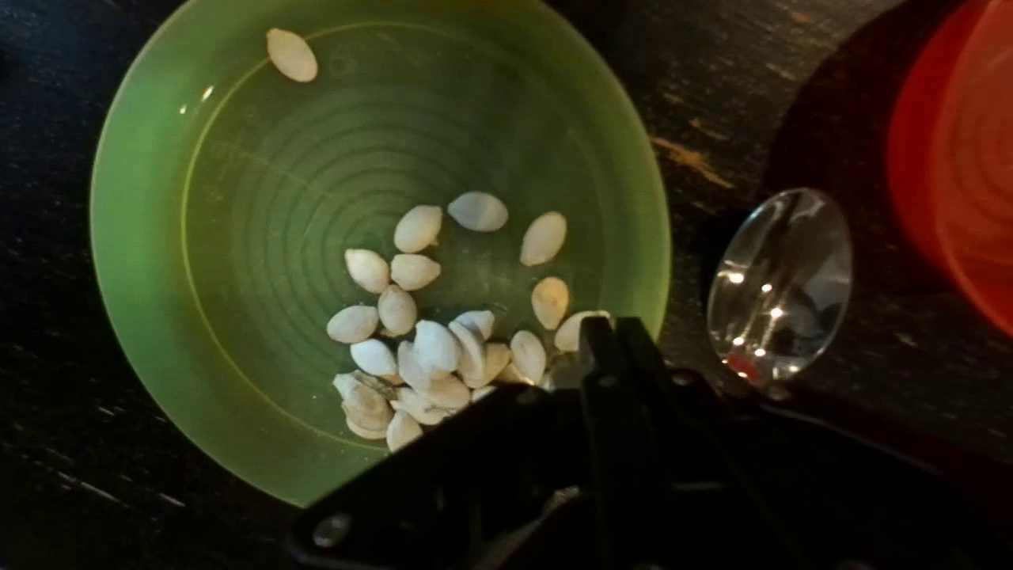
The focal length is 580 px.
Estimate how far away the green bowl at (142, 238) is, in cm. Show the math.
Actual size: about 18.6 cm
Edge pixels: (109, 319), (613, 76)
Size in the image = sqrt((613 - 109)^2 + (319 - 76)^2) = 560 px
Distance from the camera = focal length * actual size / size in the image = 580 * 18.6 / 560 = 19.3 cm
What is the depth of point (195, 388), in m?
0.21
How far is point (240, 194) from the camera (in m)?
0.20
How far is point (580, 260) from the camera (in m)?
0.20
